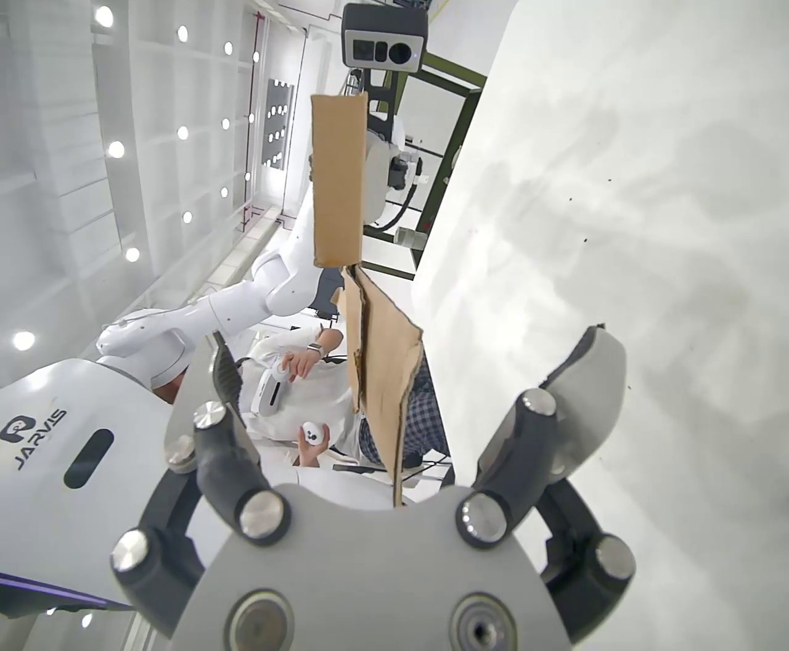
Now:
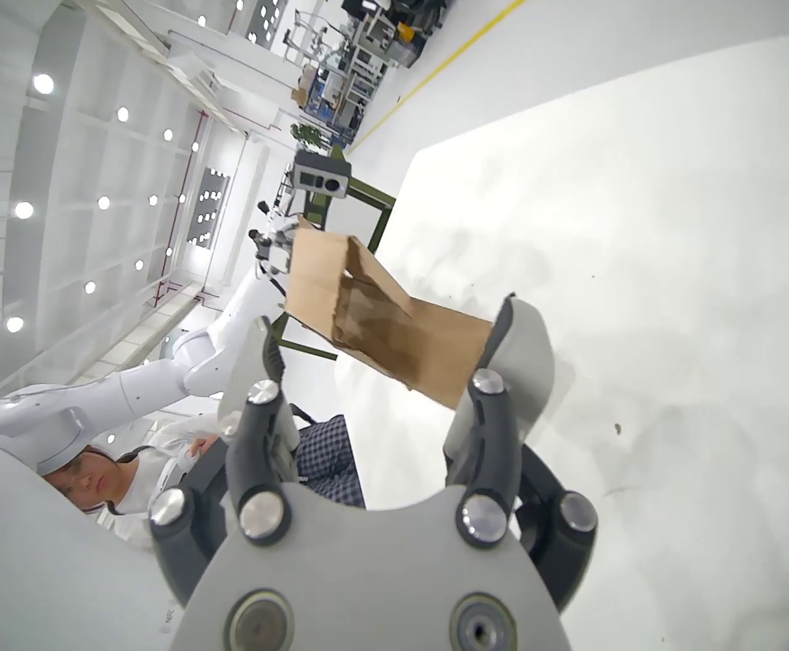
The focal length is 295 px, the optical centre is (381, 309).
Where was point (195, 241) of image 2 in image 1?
[269, 163]
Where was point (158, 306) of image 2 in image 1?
[246, 230]
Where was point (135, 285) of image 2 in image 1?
[224, 212]
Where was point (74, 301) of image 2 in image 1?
[176, 231]
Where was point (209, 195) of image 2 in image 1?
[276, 110]
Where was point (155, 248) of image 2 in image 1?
[235, 173]
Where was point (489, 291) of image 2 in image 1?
[636, 193]
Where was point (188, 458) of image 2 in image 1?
[280, 371]
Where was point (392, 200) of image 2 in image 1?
[481, 79]
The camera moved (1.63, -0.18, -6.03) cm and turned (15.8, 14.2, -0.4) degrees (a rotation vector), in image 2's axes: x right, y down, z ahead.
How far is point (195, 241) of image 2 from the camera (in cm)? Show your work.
In image 1: (269, 163)
Lens distortion: small
With the camera's turn undone = (269, 163) rotated by (-15.8, -14.2, 0.4) degrees = (192, 241)
Parallax in x = 192 - 195 = -3 px, too small to triangulate
Depth ≈ 595.9 cm
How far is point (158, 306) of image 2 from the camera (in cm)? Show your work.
In image 1: (246, 230)
Lens distortion: small
With the camera's turn undone = (246, 230) rotated by (-15.8, -14.2, 0.4) degrees = (152, 306)
Parallax in x = 152 - 158 = -6 px, too small to triangulate
Depth ≈ 576.4 cm
